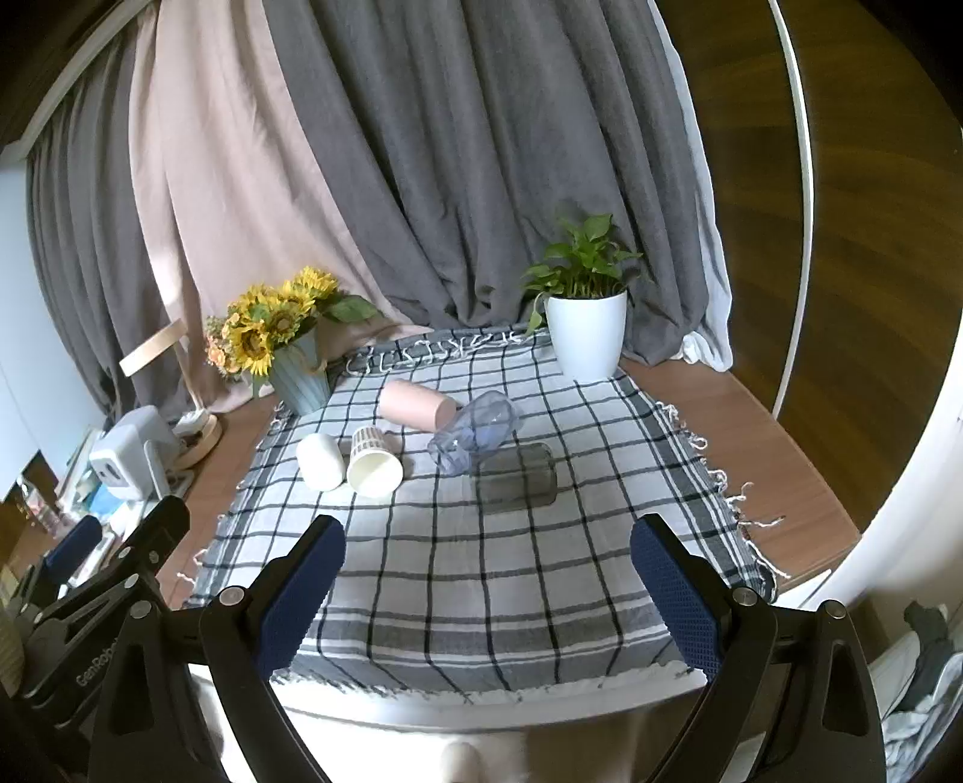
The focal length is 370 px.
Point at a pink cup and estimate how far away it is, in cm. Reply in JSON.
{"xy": [406, 403], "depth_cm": 55.0}
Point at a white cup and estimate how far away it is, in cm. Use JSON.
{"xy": [376, 471], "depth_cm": 46.6}
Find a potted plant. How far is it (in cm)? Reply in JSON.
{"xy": [583, 292], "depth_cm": 56.1}
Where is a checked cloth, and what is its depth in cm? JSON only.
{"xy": [449, 596], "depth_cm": 34.0}
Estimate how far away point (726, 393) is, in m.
0.532
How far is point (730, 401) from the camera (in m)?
0.513
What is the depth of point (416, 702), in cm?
29.5
